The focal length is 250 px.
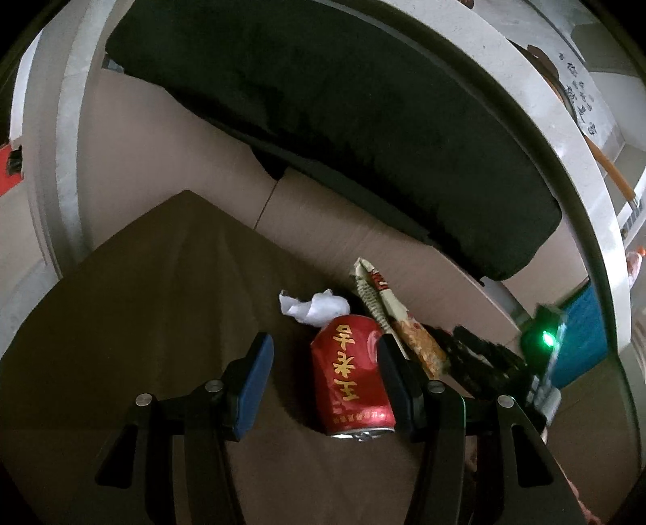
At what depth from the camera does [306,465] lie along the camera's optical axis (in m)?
0.147

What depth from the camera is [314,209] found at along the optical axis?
0.274m

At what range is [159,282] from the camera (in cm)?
17.8

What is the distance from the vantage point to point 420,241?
26.8 cm

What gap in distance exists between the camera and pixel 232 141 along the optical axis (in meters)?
0.242

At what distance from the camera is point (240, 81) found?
0.566ft

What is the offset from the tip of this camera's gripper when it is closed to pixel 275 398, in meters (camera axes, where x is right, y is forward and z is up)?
(-0.037, 0.045, -0.064)

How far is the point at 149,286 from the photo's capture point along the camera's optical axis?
170mm

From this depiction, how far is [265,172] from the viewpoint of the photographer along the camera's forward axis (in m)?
0.259

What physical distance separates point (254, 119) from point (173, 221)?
0.135 metres

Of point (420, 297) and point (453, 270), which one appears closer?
point (453, 270)

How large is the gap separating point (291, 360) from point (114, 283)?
0.169 metres

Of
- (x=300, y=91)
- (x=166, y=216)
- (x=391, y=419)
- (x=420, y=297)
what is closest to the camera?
(x=391, y=419)

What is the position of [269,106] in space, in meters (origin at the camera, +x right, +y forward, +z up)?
(-0.050, 0.187, 0.154)

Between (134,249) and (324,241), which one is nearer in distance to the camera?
(134,249)

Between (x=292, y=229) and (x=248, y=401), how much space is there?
0.790 feet

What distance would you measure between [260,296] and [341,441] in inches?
6.09

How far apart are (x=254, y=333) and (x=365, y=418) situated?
4.53 inches

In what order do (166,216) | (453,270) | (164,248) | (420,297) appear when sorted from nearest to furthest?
(164,248)
(166,216)
(453,270)
(420,297)

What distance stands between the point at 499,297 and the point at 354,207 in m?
0.256

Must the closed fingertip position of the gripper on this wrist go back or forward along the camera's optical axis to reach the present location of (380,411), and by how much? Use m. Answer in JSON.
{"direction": "forward", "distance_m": 0.021}

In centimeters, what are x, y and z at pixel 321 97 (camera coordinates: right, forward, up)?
(-0.2, 17.6, 15.3)

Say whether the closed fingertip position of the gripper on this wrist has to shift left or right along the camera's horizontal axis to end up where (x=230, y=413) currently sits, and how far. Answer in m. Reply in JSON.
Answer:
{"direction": "left", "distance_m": 0.029}

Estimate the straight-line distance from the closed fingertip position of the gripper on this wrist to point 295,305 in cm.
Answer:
10.5

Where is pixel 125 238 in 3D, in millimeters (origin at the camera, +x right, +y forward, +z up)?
(-188, 179, 33)

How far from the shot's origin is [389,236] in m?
0.275
